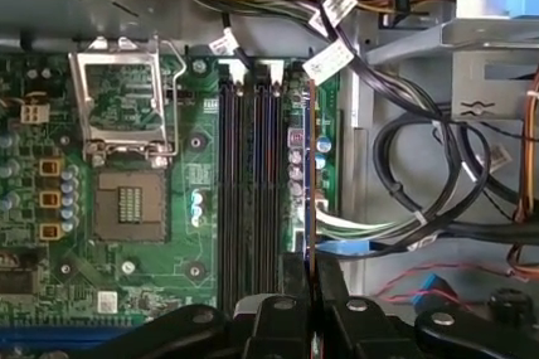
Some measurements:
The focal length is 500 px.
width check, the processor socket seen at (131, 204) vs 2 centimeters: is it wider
Yes.
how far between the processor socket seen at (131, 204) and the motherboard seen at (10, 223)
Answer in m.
0.072 meters.
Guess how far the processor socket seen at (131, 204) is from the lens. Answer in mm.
287 millimeters.
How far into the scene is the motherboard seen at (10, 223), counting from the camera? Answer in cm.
28.8 centimeters.
